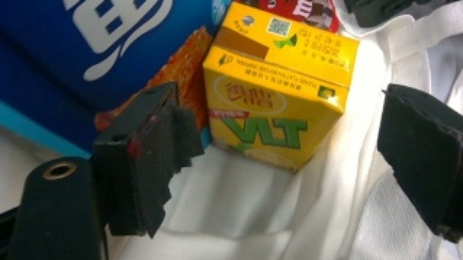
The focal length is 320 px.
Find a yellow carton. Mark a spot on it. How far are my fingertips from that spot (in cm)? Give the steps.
Where the fingertips would meet: pixel (280, 100), depth ≈ 11.2 cm
Yellow carton: pixel (279, 64), depth ≈ 13.8 cm
Ahead = object depth - fingertip depth = 13.8 - 11.2 = 2.6 cm
Right of the fingertips ≈ 0.2 cm
Down from the fingertips ≈ -1.5 cm
Total distance = √(ahead² + right² + down²) = √(2.6² + 0.2² + (-1.5)²) = 3.0 cm
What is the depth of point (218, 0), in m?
0.157
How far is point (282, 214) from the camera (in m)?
0.174
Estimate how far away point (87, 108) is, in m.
0.115
